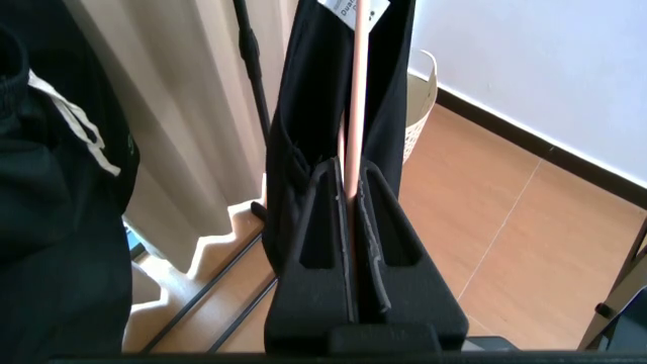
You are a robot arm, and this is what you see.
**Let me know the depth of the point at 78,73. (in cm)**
Approximately 40.8 cm

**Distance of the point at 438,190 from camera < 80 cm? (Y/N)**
N

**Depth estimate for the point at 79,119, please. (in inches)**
Approximately 14.5 in

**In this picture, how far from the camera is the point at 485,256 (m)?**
Approximately 1.183 m

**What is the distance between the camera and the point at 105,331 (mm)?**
Approximately 460 mm

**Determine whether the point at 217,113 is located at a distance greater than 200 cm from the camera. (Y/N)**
N

